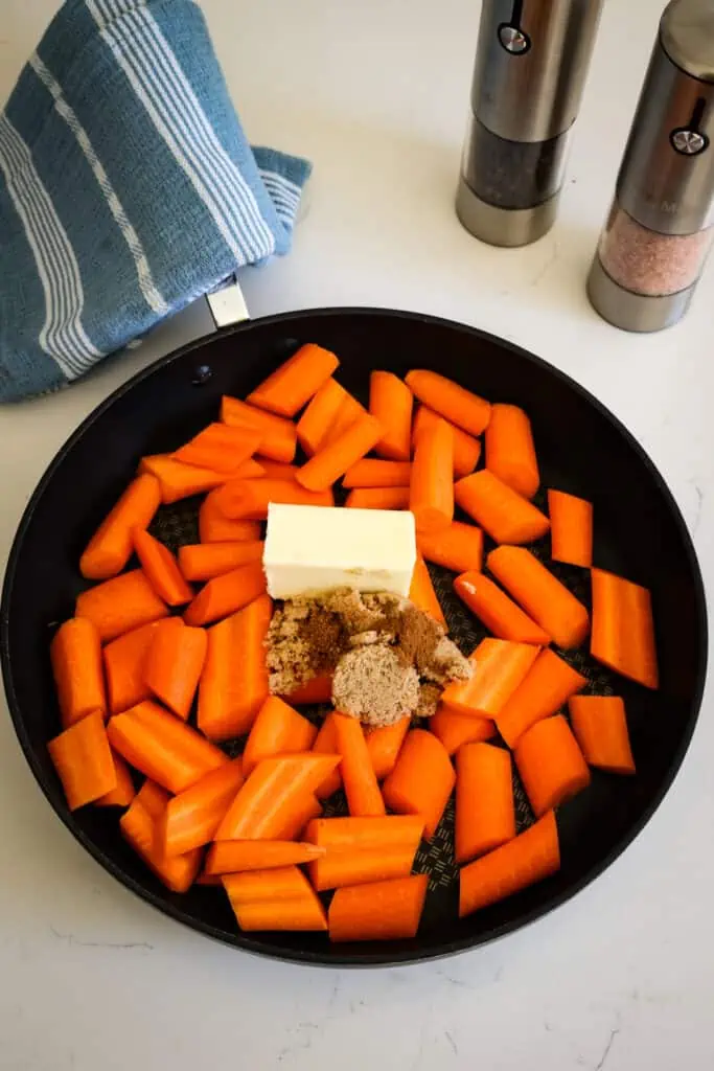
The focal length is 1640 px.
What's the physical length of the orange carrot piece at (234, 671)? Use m. Roughly is fine.

It's about 0.06 meters long.

What's the physical length of the ground spice at (363, 653)? Use m. Roughly is fine.

It's about 0.09 meters long.

Please check if the orange carrot piece at (234, 671)'s width goes beyond 0.04 meters.

no

